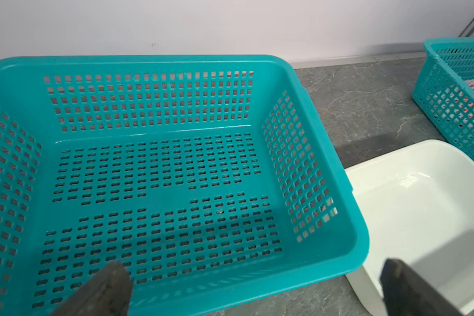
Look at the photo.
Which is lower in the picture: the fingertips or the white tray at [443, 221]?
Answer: The fingertips.
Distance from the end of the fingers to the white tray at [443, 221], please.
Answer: 42 cm.
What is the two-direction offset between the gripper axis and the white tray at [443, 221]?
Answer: Right 28 cm and down 21 cm.
